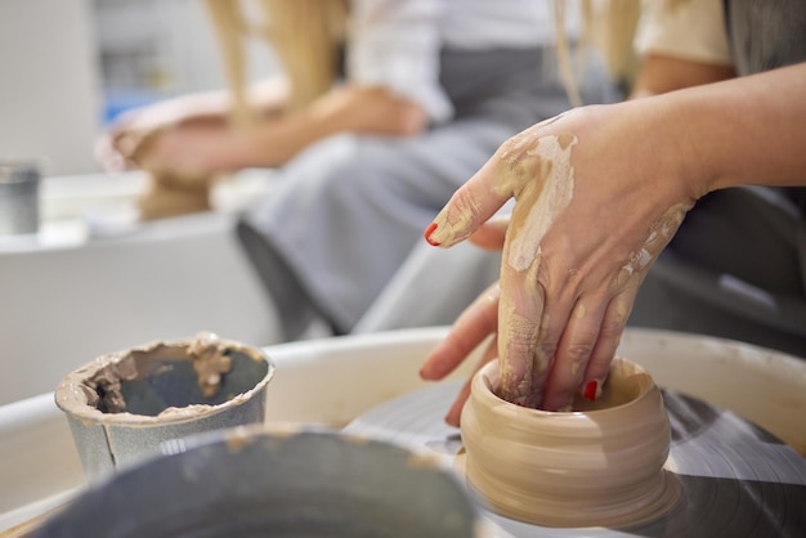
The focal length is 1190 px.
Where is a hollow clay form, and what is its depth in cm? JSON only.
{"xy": [572, 453], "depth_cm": 59.2}
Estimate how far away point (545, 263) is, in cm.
61.0
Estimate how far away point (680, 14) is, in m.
0.882
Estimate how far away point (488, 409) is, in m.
0.611
